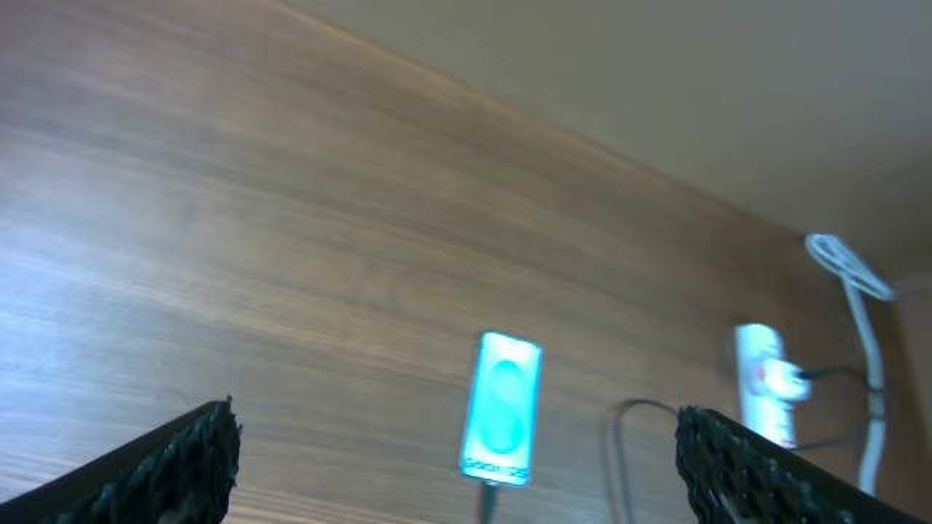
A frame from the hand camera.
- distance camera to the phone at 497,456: 464 mm
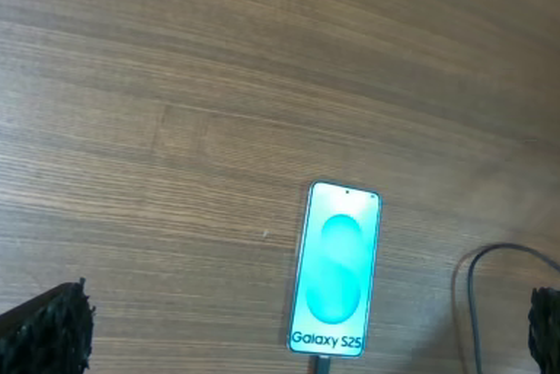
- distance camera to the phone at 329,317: 406 mm
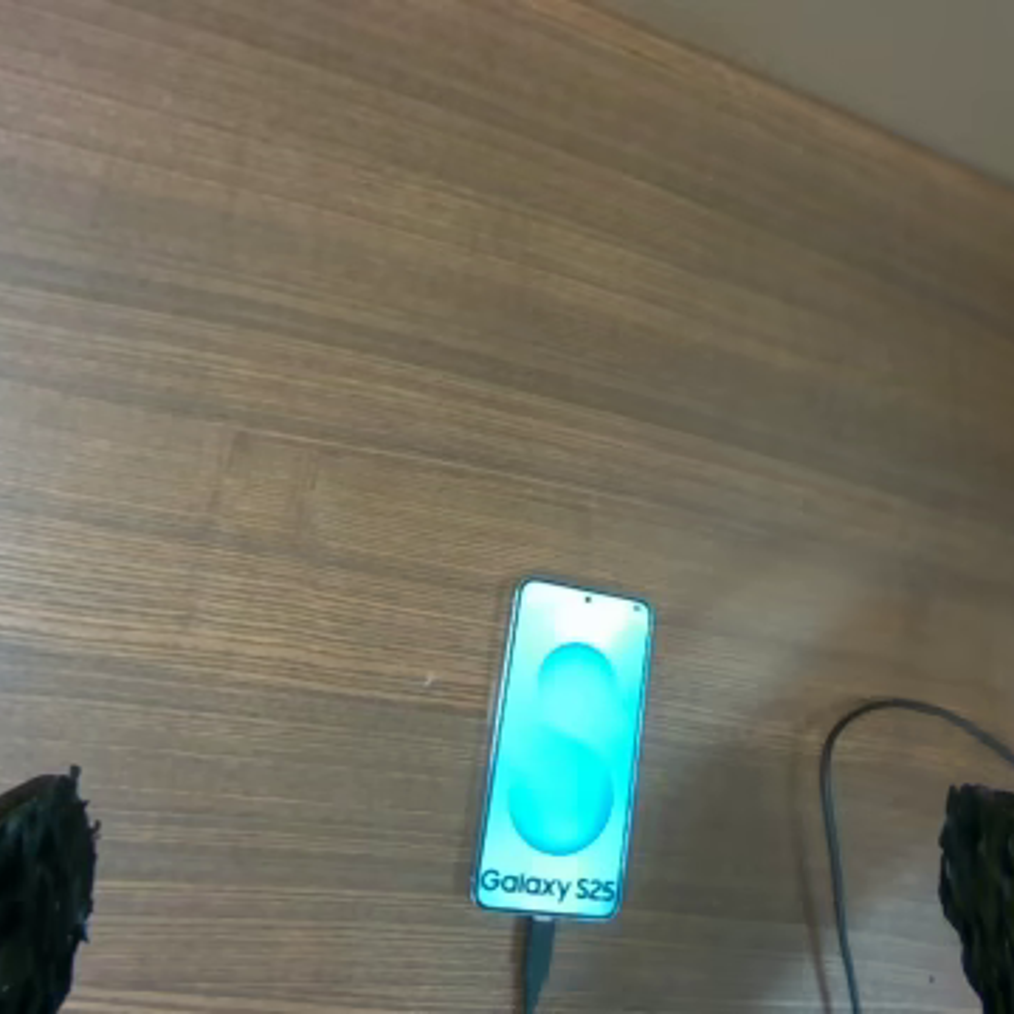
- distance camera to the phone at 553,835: 407 mm
